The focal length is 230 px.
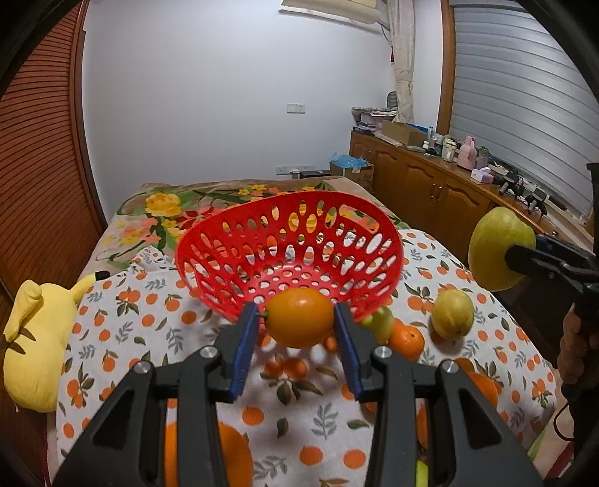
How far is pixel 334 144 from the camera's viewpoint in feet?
6.99

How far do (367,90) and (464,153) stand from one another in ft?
4.01

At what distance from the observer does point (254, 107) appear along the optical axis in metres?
1.69

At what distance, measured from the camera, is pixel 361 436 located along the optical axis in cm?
15.4

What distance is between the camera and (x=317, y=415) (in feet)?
0.58

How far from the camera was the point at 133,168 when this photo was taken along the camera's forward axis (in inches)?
62.90

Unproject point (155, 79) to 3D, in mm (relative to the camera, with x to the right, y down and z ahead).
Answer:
(-1157, -1376, 1216)

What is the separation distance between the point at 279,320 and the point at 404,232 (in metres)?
0.41

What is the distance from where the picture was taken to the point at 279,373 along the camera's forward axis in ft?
0.70

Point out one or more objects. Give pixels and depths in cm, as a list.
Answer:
- small orange (299, 316): 10.7 cm
- red basket (289, 239): 34.9 cm

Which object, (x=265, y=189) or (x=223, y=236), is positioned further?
(x=265, y=189)

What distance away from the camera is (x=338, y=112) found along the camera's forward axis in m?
1.92

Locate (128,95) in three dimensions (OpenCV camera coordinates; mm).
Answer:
(-1403, -1271, 1187)

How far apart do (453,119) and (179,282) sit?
2.13 meters

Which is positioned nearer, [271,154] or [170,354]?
[170,354]

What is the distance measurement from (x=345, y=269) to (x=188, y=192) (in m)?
1.11

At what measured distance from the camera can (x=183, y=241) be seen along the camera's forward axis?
22.6cm

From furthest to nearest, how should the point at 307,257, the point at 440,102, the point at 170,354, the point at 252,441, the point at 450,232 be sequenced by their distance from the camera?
1. the point at 440,102
2. the point at 450,232
3. the point at 307,257
4. the point at 170,354
5. the point at 252,441
